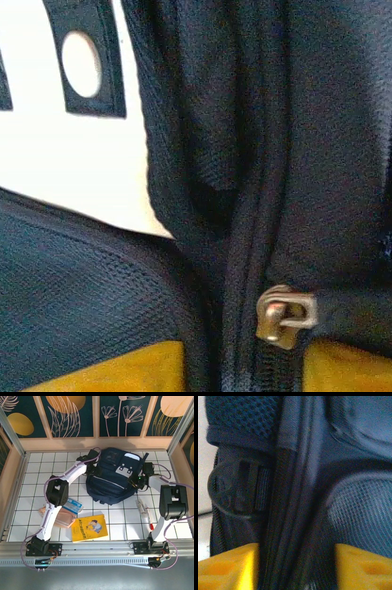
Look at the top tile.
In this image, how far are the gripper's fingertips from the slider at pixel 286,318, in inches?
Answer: 0.9 in away.
